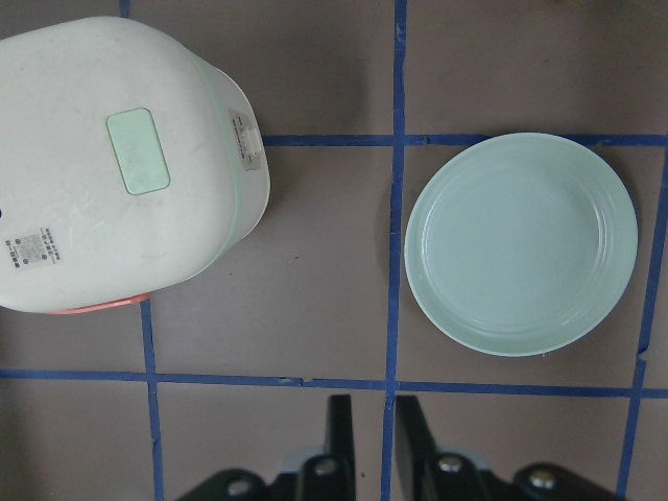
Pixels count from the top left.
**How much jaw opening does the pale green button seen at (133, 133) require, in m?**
0.025 metres

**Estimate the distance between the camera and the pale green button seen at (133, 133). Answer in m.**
0.265 metres

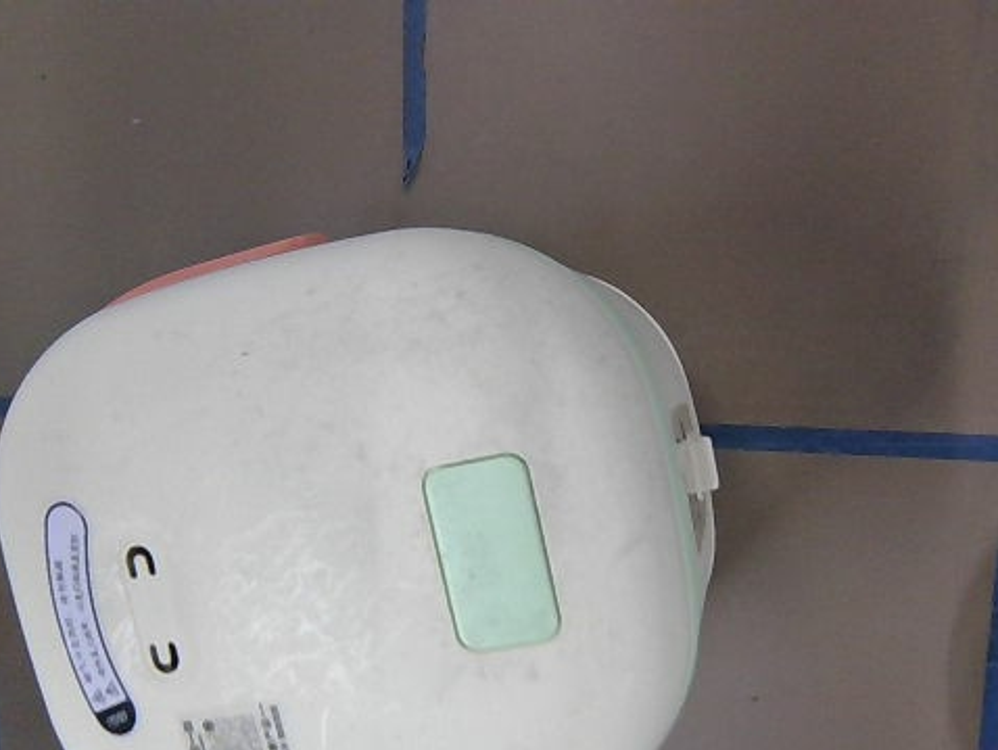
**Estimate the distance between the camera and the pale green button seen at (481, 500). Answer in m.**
0.225 metres

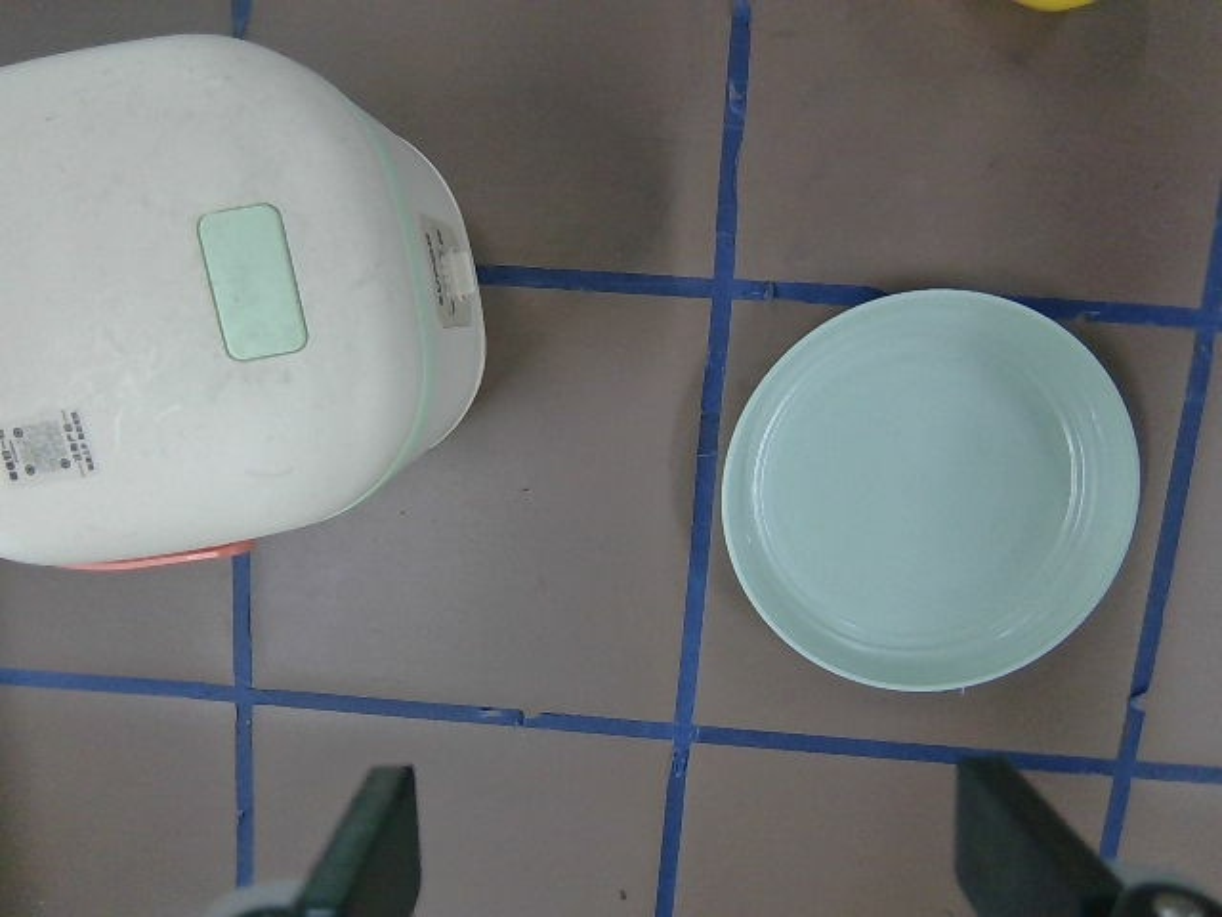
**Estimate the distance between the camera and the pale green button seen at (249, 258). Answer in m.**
0.269 metres

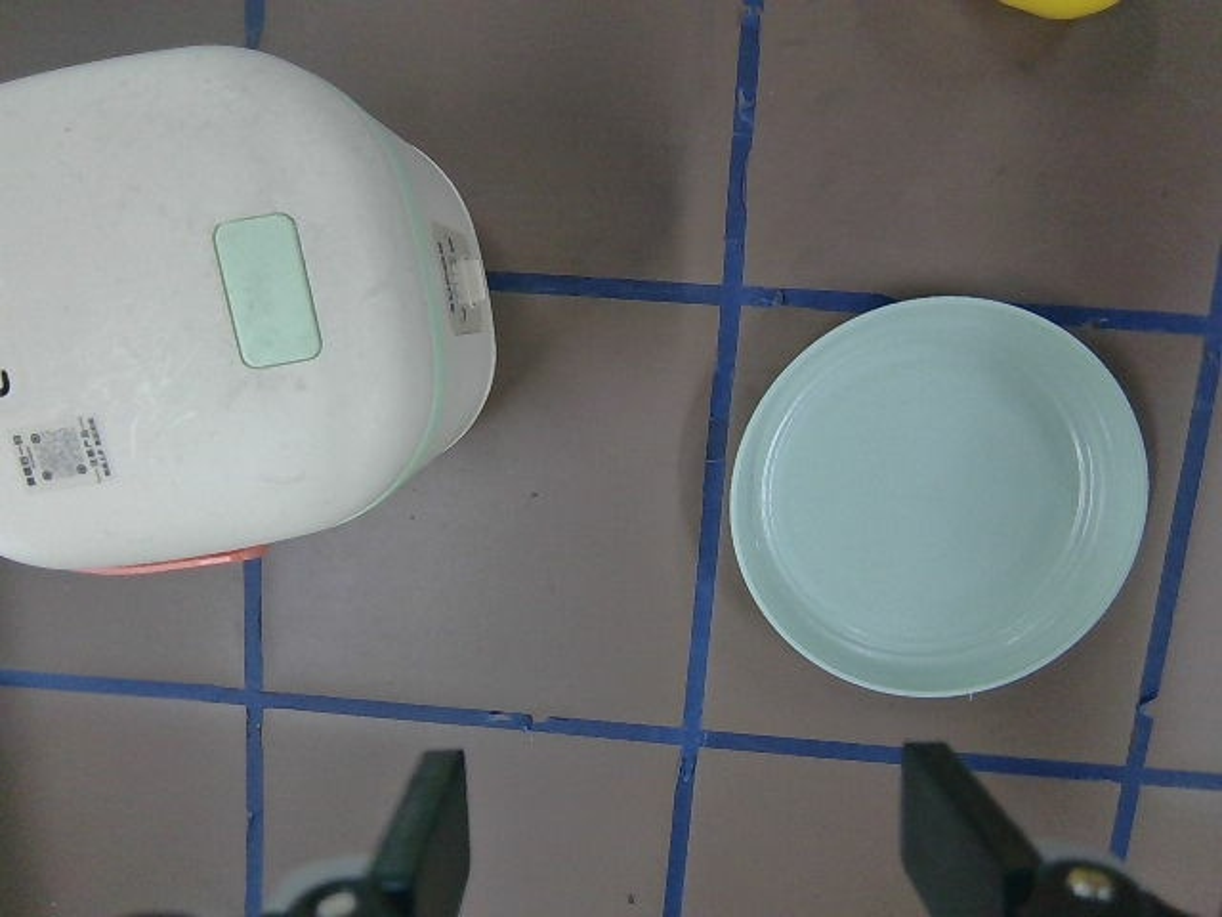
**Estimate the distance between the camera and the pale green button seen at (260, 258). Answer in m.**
0.271 metres

